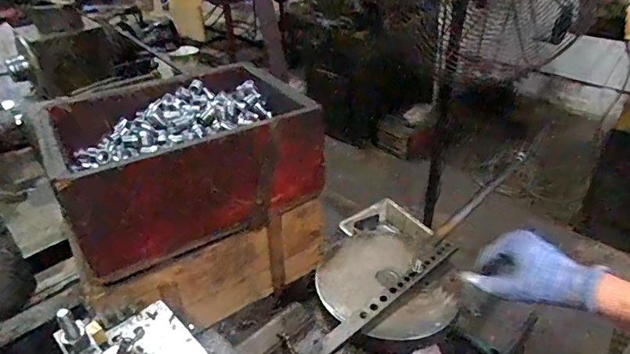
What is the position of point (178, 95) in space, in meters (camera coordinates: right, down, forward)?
(-0.221, -0.131, 0.724)

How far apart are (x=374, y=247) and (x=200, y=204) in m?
0.247

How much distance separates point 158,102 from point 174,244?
23.5 centimetres

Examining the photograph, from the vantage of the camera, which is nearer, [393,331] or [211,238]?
[393,331]

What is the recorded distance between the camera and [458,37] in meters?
1.642

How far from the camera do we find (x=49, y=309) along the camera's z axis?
753 millimetres

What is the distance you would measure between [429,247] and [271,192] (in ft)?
0.806

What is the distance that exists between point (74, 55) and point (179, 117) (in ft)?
2.112

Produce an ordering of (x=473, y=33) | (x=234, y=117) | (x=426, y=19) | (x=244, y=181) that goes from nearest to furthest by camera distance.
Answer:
(x=244, y=181), (x=234, y=117), (x=426, y=19), (x=473, y=33)

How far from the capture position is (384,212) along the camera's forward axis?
2.917ft

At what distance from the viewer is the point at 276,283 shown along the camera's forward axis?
727 mm

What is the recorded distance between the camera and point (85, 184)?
50.1 centimetres

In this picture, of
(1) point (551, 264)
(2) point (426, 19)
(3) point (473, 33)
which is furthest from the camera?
(3) point (473, 33)

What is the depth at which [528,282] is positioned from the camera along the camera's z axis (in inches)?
18.34

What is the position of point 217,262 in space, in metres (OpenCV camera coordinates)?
(-0.141, 0.124, 0.646)

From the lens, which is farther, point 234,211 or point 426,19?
point 426,19

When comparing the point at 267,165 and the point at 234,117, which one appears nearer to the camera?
the point at 267,165

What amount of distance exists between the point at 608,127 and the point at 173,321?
1.824 metres

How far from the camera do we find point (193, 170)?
561 mm

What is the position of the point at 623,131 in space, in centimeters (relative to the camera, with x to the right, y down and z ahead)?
(117.1, -17.4, 169.8)

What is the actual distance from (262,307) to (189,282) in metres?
0.145

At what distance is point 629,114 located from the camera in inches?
64.70

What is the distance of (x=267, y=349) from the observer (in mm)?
544
